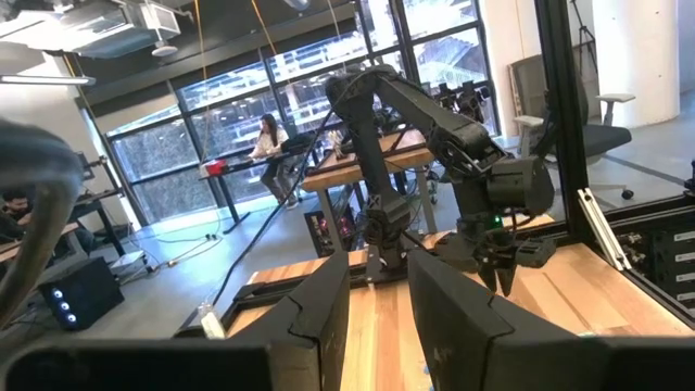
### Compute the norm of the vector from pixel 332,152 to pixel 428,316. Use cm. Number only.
248.7

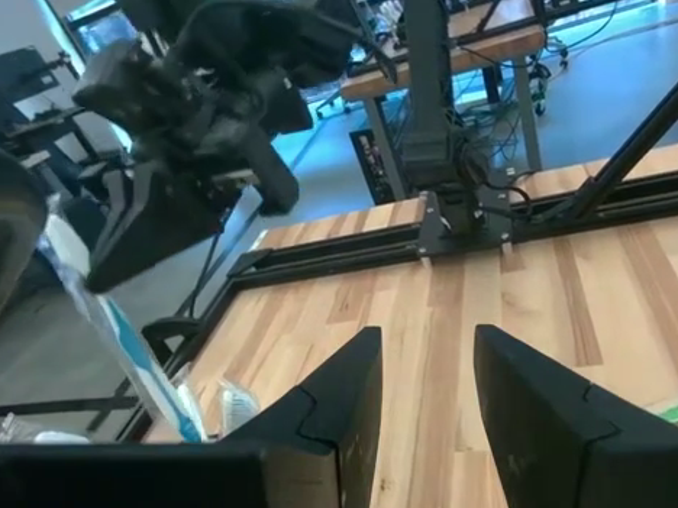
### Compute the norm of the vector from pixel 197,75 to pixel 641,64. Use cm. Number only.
377.5

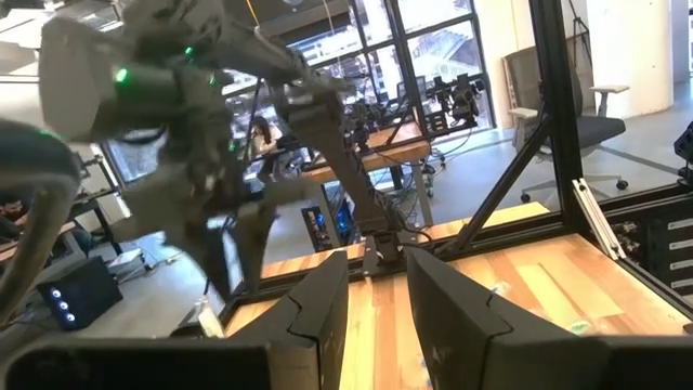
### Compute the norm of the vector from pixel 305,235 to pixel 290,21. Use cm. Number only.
243.4

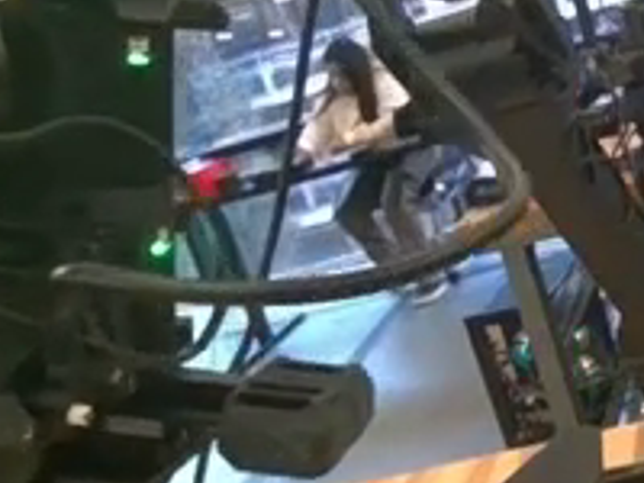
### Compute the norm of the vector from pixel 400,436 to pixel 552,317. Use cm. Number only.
128.5

